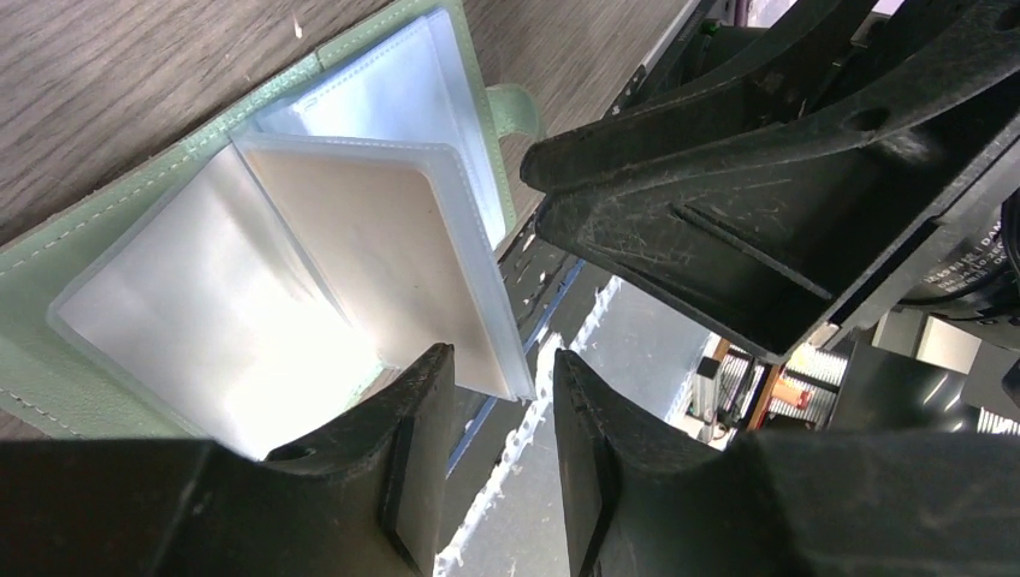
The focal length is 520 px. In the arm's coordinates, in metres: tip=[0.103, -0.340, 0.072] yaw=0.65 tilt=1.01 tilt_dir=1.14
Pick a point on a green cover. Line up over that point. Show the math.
Green cover: at (61, 393)
Spot straight below the gripper: (501, 354)
Error right in the picture ≈ -0.084 m
Error up in the picture ≈ 0.011 m (measured in the arm's xy plane; from this camera angle, the point appears below the landing spot)
Picture right, in the arm's axes = (cos(yaw), sin(yaw)) = (cos(0.65), sin(0.65)) = (0.796, 0.605)
Picture up, in the arm's axes = (-sin(yaw), cos(yaw)) = (-0.605, 0.796)
Move = error right * picture right + error up * picture up = -0.084 * (0.796, 0.605) + 0.011 * (-0.605, 0.796) = (-0.074, -0.042) m
Target = tip + move = (0.103, -0.340) + (-0.074, -0.042) = (0.029, -0.382) m
Length of the move = sqrt((-0.074)^2 + (-0.042)^2) = 0.085 m
Lined up already (within 0.02 m)? 0.085 >= 0.02, so no
